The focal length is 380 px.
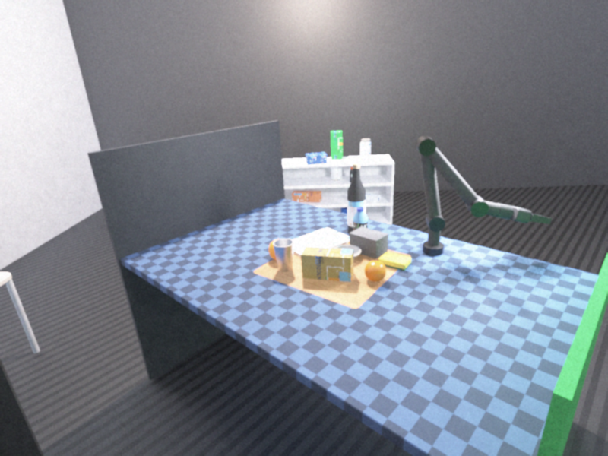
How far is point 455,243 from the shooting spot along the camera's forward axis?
1.485 metres

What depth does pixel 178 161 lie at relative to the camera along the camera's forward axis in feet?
5.309

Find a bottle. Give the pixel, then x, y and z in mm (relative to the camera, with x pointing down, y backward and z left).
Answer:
(355, 196), at (-128, -1539, -208)

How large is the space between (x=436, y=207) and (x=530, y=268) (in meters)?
0.364

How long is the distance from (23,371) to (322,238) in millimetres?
1614

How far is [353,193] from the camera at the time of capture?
60.50 inches

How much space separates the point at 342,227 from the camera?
5.572 ft

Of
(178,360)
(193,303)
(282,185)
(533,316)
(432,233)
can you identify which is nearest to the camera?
(533,316)

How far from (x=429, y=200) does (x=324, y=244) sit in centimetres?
43.2

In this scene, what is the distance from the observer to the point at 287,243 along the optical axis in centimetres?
136.3

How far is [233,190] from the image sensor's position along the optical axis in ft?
6.127

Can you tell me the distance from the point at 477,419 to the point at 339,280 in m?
0.599

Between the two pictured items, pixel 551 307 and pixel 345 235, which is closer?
pixel 551 307

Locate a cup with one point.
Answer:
(284, 254)

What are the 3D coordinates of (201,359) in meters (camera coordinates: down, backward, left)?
(0.647, -1.862, 0.505)

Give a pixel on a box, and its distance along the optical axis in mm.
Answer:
[369, 242], 1394 mm

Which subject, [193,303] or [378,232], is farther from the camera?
[378,232]

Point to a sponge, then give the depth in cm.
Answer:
[395,261], 132.5 cm

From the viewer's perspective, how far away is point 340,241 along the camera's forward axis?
1535 millimetres

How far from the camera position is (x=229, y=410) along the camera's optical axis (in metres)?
1.572

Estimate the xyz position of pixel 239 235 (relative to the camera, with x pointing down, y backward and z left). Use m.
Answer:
(0.035, -1.674, 0.287)
